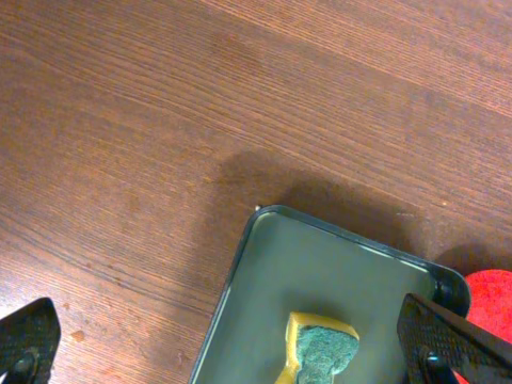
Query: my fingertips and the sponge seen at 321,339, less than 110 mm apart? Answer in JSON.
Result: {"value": false}
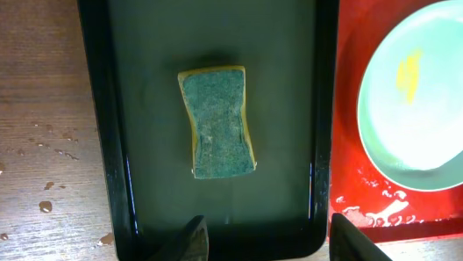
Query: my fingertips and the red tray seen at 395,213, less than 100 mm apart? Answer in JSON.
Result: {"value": false}
